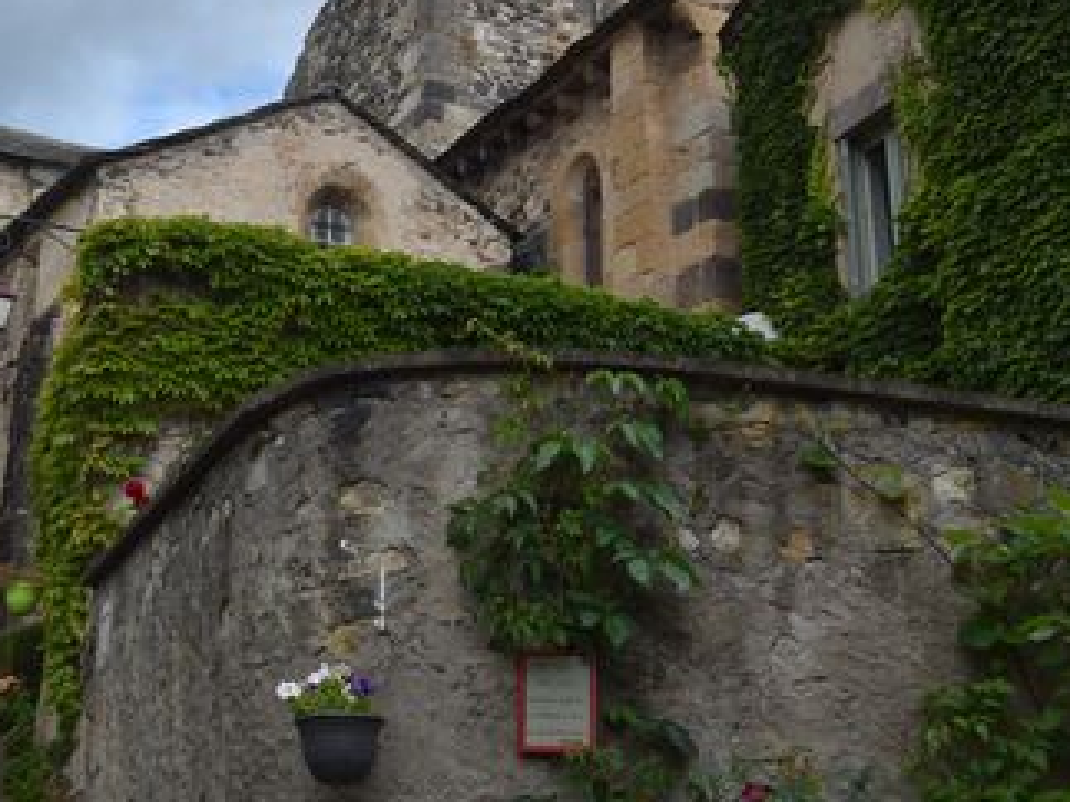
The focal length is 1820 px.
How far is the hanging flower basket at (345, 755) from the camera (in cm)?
567.2
